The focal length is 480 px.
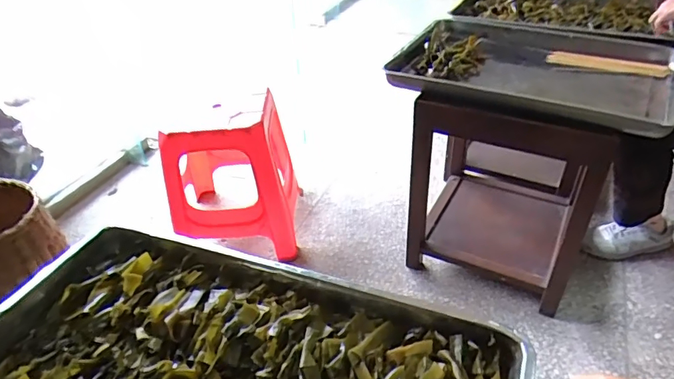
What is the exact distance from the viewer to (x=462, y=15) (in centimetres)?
115.5

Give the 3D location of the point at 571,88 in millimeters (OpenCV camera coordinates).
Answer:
(491, -212, 993)

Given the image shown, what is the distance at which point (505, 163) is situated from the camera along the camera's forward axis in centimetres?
136.0

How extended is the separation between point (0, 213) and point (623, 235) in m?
1.552

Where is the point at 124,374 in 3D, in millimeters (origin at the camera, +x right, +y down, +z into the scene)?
(-238, 207, 532)

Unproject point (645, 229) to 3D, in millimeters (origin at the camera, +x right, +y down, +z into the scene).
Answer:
(807, 105, 1241)

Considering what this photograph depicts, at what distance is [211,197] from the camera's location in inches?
65.99

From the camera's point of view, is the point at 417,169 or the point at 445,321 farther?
the point at 417,169

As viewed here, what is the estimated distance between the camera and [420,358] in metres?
0.500

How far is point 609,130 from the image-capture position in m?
0.823

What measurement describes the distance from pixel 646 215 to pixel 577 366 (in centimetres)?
39.8

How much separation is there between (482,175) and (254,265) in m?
1.029

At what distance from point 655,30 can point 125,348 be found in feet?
4.009

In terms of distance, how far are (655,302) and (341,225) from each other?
848 mm

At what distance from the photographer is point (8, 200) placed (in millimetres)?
1117

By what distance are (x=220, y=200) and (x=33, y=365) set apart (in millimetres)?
1173

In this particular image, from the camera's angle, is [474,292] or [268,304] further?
[474,292]

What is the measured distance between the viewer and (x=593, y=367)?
1.058m

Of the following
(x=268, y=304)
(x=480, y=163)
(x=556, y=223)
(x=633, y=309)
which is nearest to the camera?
(x=268, y=304)

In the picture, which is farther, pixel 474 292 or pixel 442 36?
pixel 474 292

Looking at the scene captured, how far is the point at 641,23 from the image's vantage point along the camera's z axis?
1.127 metres

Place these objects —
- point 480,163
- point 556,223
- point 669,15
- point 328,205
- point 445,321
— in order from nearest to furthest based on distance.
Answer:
point 445,321, point 669,15, point 556,223, point 480,163, point 328,205

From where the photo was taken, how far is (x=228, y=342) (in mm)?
532
